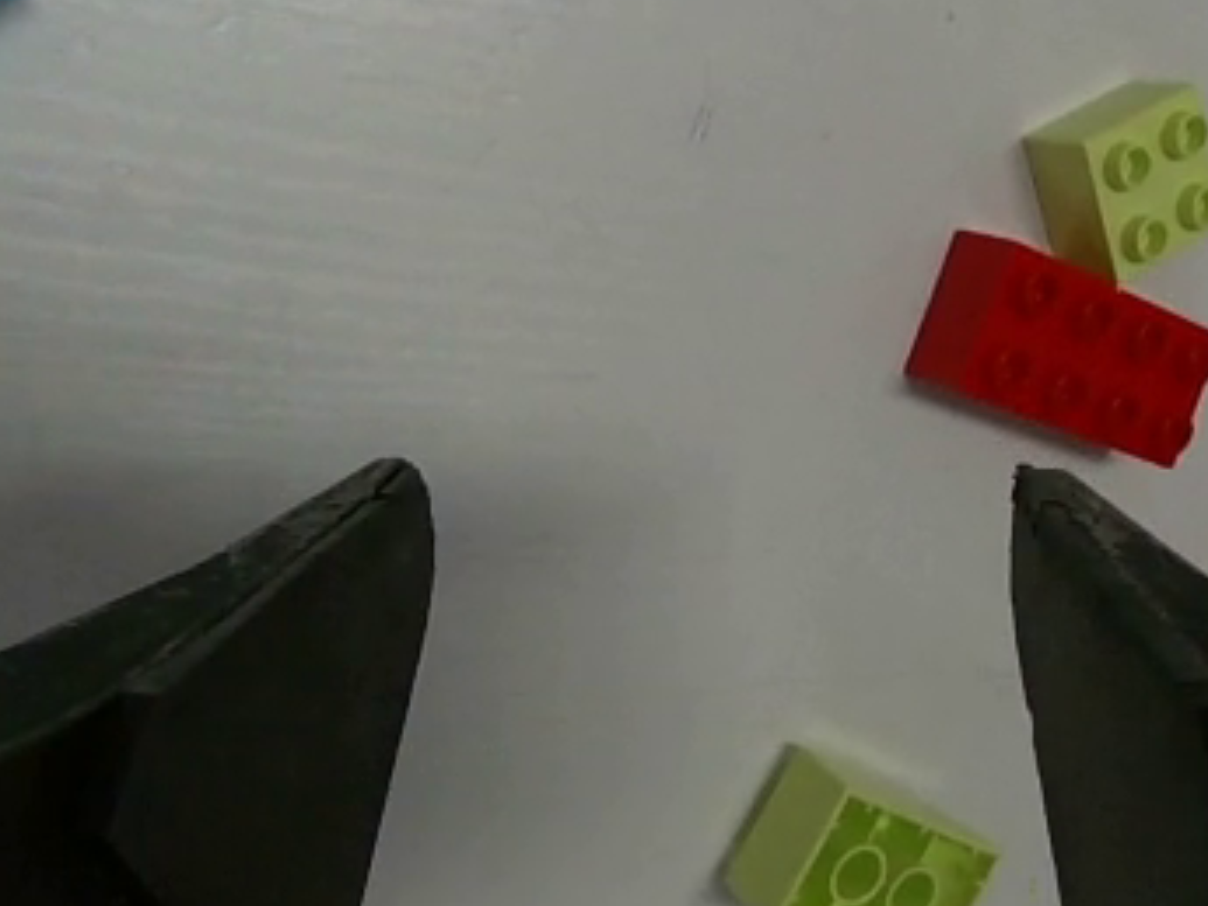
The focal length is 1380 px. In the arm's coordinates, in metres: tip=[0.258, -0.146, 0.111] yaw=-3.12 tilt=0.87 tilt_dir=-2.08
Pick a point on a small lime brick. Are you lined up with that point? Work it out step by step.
Small lime brick: at (1122, 169)
Where the gripper would land if lowered vertically: (439, 358)
Error right in the picture ≈ 0.129 m
Error up in the picture ≈ 0.030 m
Picture right, in the arm's axes = (cos(yaw), sin(yaw)) = (cos(-3.12), sin(-3.12)) = (-1.000, -0.022)
Picture up, in the arm's axes = (-sin(yaw), cos(yaw)) = (0.022, -1.000)
Move = error right × picture right + error up × picture up = 0.129 × (-1.000, -0.022) + 0.030 × (0.022, -1.000) = (-0.128, -0.033) m
Goal = tip + move = (0.258, -0.146) + (-0.128, -0.033) = (0.130, -0.179) m
Distance to move = √((-0.128)² + (-0.033)²) = 0.132 m
Lined up (within 0.02 m)? 0.132 ≥ 0.02, so no
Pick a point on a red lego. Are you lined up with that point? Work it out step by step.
Red lego: at (1027, 337)
Where the gripper would land if lowered vertically: (439, 358)
Error right in the picture ≈ 0.111 m
Error up in the picture ≈ -0.002 m
Picture right, in the arm's axes = (cos(yaw), sin(yaw)) = (cos(-3.12), sin(-3.12)) = (-1.000, -0.022)
Picture up, in the arm's axes = (-sin(yaw), cos(yaw)) = (0.022, -1.000)
Move = error right × picture right + error up × picture up = 0.111 × (-1.000, -0.022) + (-0.002) × (0.022, -1.000) = (-0.111, 0.000) m
Goal = tip + move = (0.258, -0.146) + (-0.111, 0.000) = (0.147, -0.146) m
Distance to move = √((-0.111)² + 0.000²) = 0.111 m
Lined up (within 0.02 m)? 0.111 ≥ 0.02, so no
